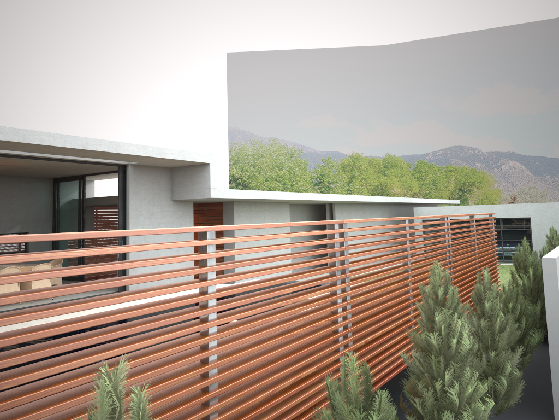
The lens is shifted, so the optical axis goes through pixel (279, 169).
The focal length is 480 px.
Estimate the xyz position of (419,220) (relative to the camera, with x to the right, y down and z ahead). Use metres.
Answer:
(7.38, 2.67, 25.43)

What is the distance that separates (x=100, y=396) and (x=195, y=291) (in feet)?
35.8

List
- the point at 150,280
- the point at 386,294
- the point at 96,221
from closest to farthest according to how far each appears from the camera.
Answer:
the point at 150,280 < the point at 386,294 < the point at 96,221

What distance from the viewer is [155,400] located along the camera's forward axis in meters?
2.68

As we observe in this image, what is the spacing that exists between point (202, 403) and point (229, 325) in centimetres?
51

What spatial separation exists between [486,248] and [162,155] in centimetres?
740

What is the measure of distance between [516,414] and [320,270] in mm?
4989

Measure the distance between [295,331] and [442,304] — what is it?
153 cm

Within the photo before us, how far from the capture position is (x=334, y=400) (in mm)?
3030

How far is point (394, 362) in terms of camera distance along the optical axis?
18.0 feet

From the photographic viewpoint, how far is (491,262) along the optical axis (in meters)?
10.1

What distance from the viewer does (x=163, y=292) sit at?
8.99 ft

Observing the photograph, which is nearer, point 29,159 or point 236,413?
point 236,413

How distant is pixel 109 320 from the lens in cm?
244

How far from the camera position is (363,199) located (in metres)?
20.6

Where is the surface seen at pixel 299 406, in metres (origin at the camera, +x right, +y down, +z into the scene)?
(0.16, 1.89, 3.85)

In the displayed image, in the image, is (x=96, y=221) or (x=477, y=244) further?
(x=96, y=221)

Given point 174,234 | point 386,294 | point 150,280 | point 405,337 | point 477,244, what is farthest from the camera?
point 174,234

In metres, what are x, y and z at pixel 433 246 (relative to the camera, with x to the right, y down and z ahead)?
(2.18, 1.09, 6.85)

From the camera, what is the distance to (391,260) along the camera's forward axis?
5.83 metres

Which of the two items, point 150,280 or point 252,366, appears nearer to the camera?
point 150,280

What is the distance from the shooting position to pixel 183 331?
2840 mm

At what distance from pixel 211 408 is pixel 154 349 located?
0.58 m
